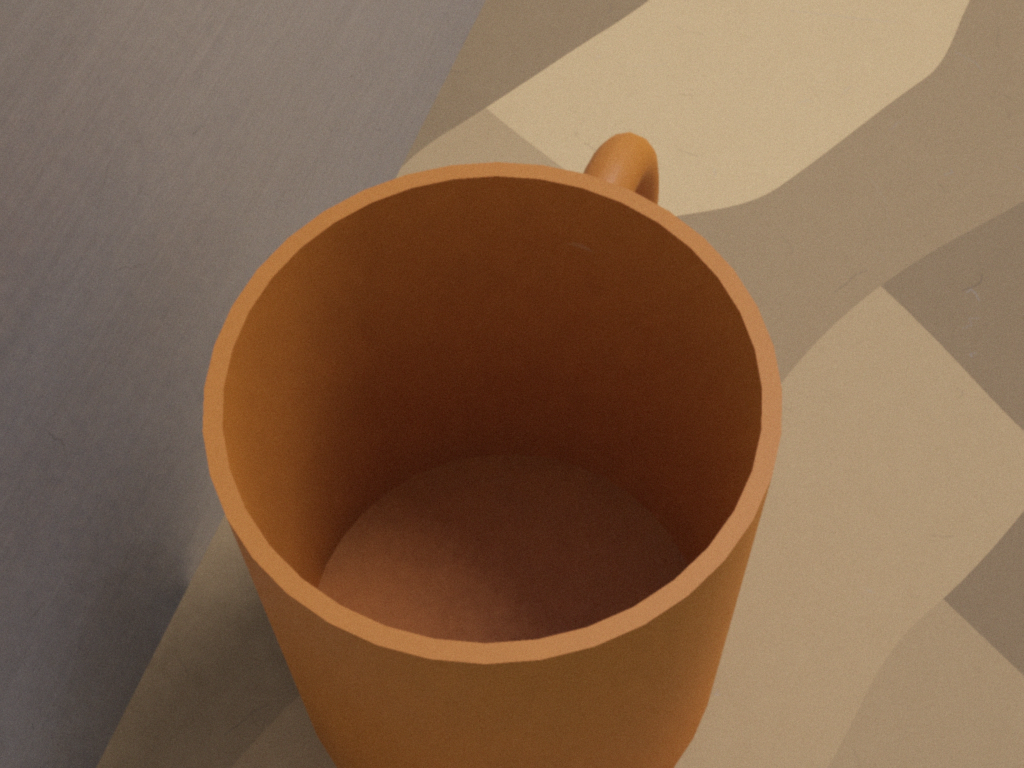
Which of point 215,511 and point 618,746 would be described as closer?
point 618,746

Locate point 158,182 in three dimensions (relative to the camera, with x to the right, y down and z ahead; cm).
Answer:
(-6.0, -3.4, 25.6)

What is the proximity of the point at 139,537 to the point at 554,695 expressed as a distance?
0.107 meters

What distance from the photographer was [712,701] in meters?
0.310

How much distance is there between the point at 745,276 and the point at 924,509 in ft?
0.235

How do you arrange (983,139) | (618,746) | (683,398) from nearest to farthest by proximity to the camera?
1. (618,746)
2. (683,398)
3. (983,139)

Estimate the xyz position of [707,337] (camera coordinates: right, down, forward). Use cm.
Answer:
(3.3, -0.8, 25.5)

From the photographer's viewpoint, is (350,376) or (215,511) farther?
(215,511)

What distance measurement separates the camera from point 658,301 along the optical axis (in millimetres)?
263

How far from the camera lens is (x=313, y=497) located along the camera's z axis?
0.981 feet

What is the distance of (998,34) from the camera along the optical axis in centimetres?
40.3

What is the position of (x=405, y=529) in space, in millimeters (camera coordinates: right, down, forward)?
(-23, 32, 327)

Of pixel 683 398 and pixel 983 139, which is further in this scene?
pixel 983 139

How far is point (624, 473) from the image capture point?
12.76 inches

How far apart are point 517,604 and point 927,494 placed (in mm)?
95

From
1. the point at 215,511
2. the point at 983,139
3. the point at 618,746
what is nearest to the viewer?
the point at 618,746

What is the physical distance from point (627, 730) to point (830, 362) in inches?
5.15

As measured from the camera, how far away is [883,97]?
39.2 centimetres

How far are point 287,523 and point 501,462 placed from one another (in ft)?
0.210

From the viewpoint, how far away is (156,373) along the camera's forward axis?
278 millimetres

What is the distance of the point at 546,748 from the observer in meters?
0.243

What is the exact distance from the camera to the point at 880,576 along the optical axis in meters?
0.323

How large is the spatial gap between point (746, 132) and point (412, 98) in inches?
3.39
